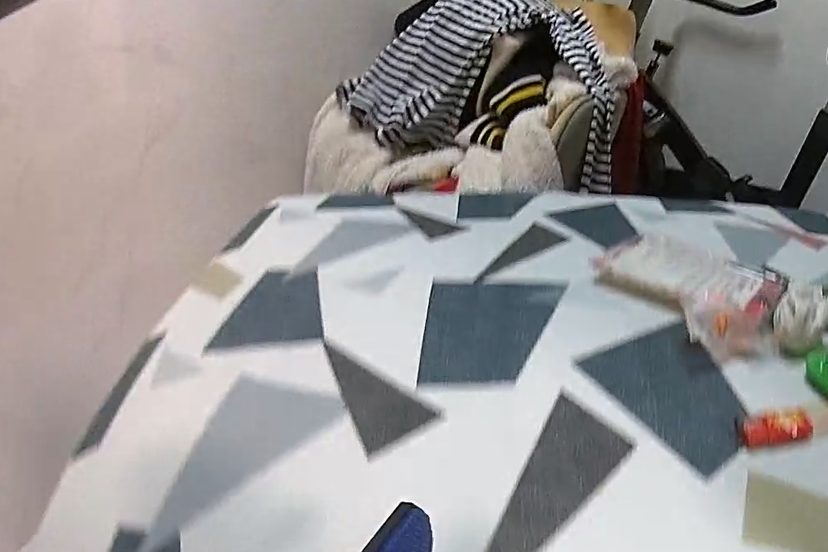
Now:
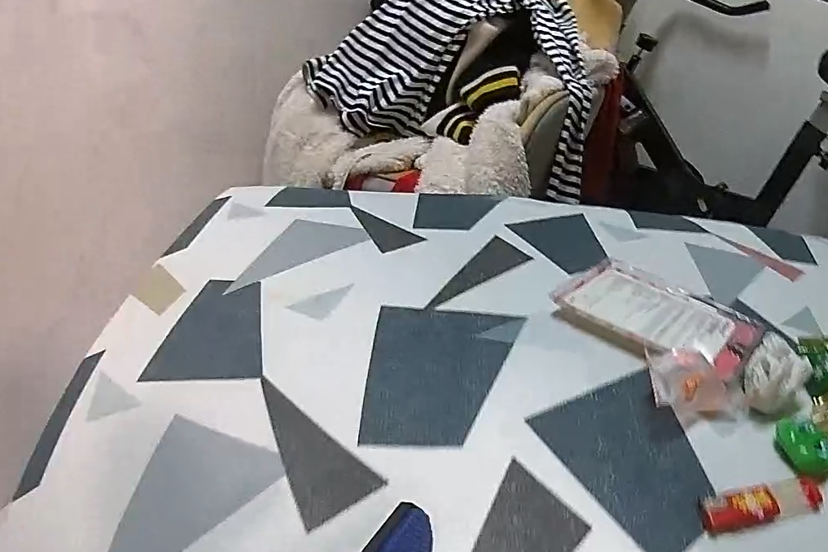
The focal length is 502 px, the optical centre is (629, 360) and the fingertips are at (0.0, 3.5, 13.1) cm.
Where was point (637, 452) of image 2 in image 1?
[677, 383]
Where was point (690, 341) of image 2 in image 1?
[721, 294]
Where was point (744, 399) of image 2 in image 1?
[774, 338]
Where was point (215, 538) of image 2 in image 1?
[278, 472]
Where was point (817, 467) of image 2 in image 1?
out of view
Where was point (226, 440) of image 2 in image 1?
[289, 391]
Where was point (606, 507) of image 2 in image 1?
[649, 428]
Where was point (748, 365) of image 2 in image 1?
[776, 310]
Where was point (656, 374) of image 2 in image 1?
[690, 316]
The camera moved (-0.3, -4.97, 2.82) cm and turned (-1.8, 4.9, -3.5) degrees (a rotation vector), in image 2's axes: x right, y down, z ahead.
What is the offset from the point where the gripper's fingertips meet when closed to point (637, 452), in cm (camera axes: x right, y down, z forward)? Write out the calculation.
Same point in image 1: (677, 383)
Lens distortion: small
Corrected for the turn = (677, 383) rotated by (1.8, -4.9, 3.5) degrees = (633, 369)
Parallax in y = 369 - 452 = -83 px
Pixels from centre = 369 - 360 = 9 px
Depth = (focal length * move down - pixels from centre * move ahead) / parallax = (502 * (-4.97) - 9 * 2.82) / (-83) = (-2494.94 - 25.38) / (-83) = -2520.32 / (-83) = 30.4 cm
Right of the camera = (x - centre x) * depth / focal length = (637 - 629) * 30.4 / 502 = 0.5 cm
Down from the camera = (y - centre y) * depth / focal length = (452 - 360) * 30.4 / 502 = 5.6 cm
From the fingertips = (right, down, depth) - fingertips = (0.5, 5.6, 30.4) - (0.0, 3.5, 13.1) = (0.5, 2.1, 17.3) cm
Between the fingers? no
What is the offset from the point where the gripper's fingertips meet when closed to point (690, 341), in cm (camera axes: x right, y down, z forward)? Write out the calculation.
Same point in image 1: (721, 294)
Lens distortion: small
Corrected for the turn = (721, 294) rotated by (1.8, -4.9, 3.5) degrees = (682, 283)
Parallax in y = 283 - 341 = -58 px
Pixels from centre = 283 - 360 = -77 px
Depth = (focal length * move down - pixels from centre * move ahead) / parallax = (502 * (-4.97) - (-77) * 2.82) / (-58) = (-2494.94 - (-217.14)) / (-58) = -2277.8 / (-58) = 39.3 cm
Right of the camera = (x - centre x) * depth / focal length = (690 - 629) * 39.3 / 502 = 4.8 cm
Down from the camera = (y - centre y) * depth / focal length = (341 - 360) * 39.3 / 502 = -1.5 cm
From the fingertips = (right, down, depth) - fingertips = (4.8, -1.5, 39.3) - (0.0, 3.5, 13.1) = (4.8, -5.0, 26.2) cm
Between the fingers? no
